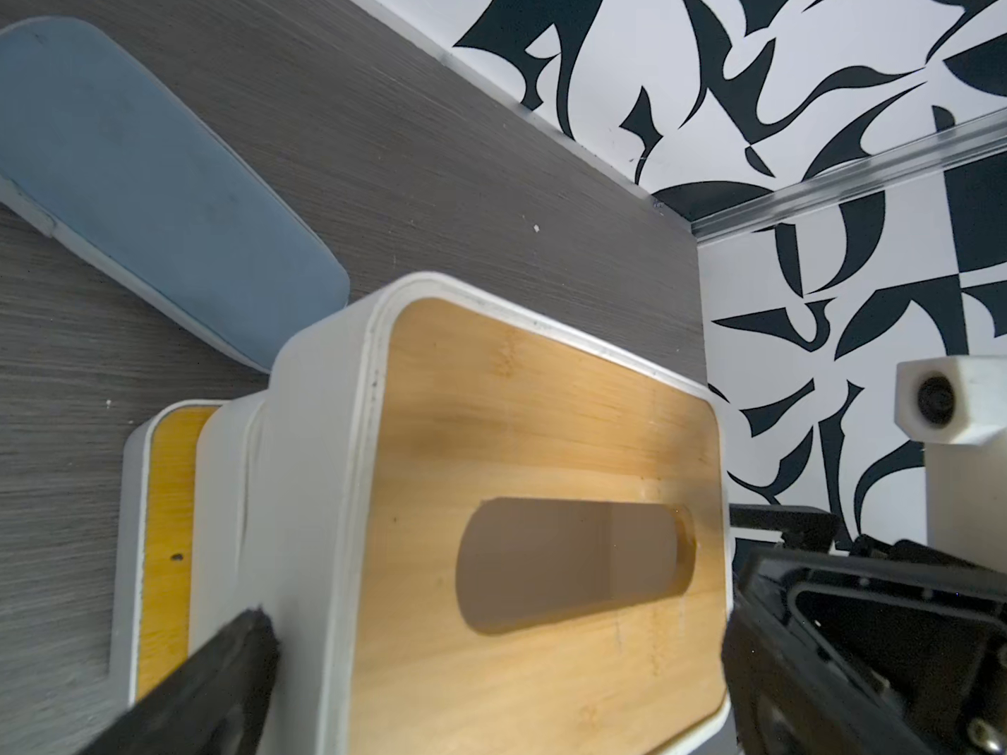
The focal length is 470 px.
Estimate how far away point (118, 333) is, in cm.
23.8
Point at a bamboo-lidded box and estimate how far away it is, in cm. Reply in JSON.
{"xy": [475, 682], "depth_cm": 10.3}
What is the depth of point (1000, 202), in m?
0.569
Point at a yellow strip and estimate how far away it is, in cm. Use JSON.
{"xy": [165, 588], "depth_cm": 16.3}
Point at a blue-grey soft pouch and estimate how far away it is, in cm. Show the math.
Pixel: (90, 150)
Opposite edges: (38, 228), (141, 64)
Apparent size = √((141 - 38)² + (228 - 64)²) = 194 px
Physical size ≈ 8.4 cm
Depth = focal length × physical size / apparent size = 470 × 8.4 / 194 = 20.4 cm
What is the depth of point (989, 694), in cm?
12.9
